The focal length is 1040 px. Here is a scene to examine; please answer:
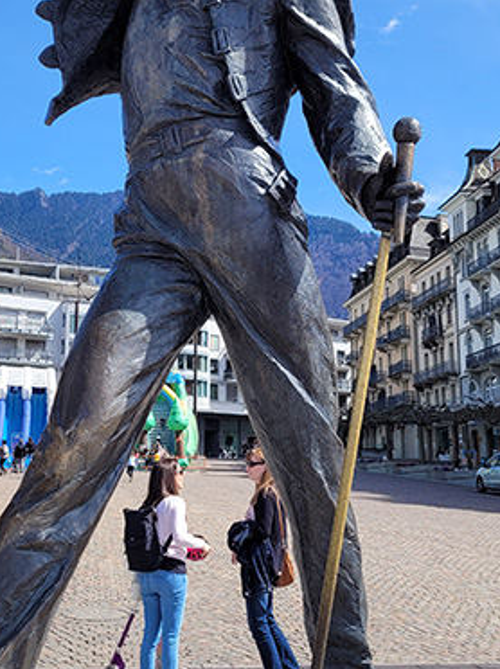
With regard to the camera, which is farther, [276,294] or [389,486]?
[389,486]

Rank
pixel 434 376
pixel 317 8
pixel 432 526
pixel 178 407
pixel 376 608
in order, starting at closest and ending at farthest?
pixel 317 8
pixel 376 608
pixel 432 526
pixel 178 407
pixel 434 376

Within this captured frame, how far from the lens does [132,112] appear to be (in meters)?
3.39

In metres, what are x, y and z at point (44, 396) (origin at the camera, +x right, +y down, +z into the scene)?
(-10.06, 3.01, 50.65)

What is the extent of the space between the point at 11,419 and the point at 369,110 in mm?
48930

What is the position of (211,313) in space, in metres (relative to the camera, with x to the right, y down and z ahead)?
(-0.12, -0.07, 3.32)

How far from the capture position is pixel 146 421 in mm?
3149

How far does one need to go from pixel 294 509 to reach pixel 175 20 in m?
1.58

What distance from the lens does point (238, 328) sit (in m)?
3.17

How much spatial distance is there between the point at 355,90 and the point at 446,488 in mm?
37870

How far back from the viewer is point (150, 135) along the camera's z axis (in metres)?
3.26

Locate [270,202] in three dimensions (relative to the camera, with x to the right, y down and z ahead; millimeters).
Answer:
(63, -403, 3140)

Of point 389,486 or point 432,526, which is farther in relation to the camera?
point 389,486

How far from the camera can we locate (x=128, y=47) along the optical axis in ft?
11.2

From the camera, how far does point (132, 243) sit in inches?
128

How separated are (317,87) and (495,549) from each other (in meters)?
15.1

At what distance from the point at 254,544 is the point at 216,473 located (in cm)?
4094

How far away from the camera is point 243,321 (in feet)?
10.3

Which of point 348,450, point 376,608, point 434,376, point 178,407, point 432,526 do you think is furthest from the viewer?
point 434,376

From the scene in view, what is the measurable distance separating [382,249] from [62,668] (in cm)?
641

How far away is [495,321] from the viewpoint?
185 feet

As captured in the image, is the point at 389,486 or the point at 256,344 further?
the point at 389,486

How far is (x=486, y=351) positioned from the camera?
56.2 m
